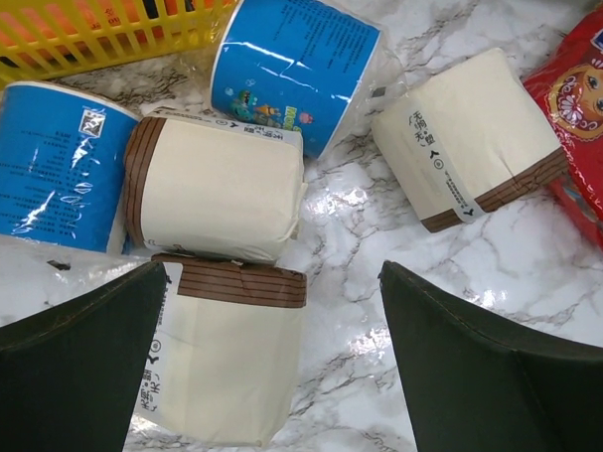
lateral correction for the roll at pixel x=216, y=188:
Left
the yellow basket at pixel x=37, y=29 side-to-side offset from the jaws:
Left by 17.2 cm
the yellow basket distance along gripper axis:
20.0 cm
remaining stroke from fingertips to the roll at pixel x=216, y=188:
9.5 cm
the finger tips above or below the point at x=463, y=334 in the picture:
Above
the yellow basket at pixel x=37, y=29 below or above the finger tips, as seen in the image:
Above
